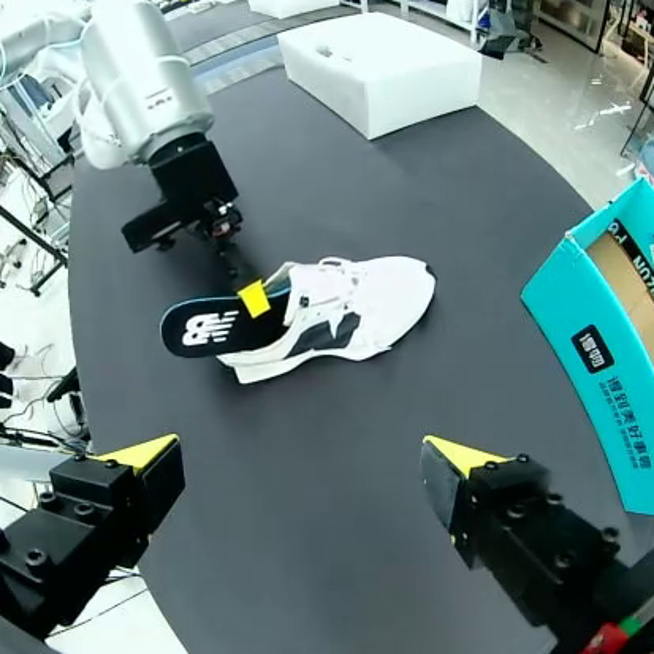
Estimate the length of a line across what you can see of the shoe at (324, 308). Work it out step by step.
True size ≈ 10.9 cm
Edges: (315, 265), (334, 355)
Apparent size = √((334 - 315)² + (355 - 265)²) = 92 px
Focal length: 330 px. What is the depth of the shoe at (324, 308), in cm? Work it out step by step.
Distance = focal length × true size / apparent size = 330 × 10.9 / 92 = 39.1 cm
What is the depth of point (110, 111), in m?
0.23
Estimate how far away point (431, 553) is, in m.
0.31
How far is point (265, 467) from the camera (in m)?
0.39
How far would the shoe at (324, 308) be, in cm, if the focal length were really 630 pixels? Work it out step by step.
Distance = focal length × true size / apparent size = 630 × 10.9 / 92 = 74.6 cm
